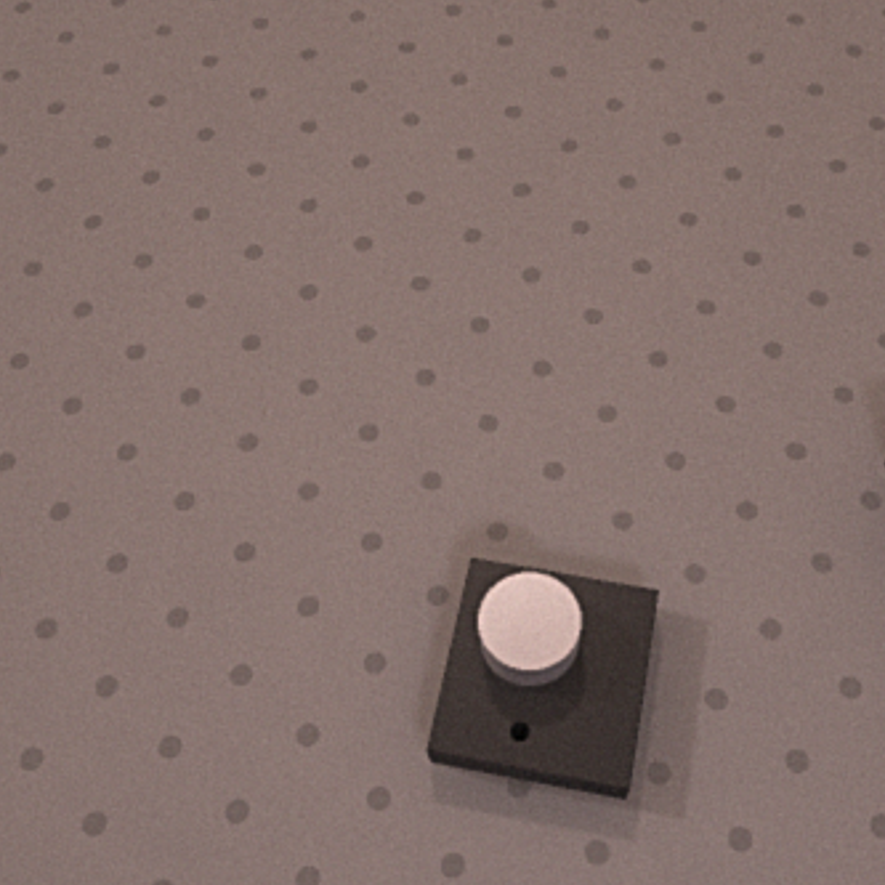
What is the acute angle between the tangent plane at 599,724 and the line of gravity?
~90 deg.
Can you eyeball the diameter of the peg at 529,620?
~29mm.
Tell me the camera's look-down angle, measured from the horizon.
~60 deg.
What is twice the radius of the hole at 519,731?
~6mm.
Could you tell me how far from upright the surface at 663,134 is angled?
~90 deg.
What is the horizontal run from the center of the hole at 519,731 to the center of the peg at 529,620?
~28mm.
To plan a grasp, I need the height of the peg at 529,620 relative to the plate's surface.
~15mm.
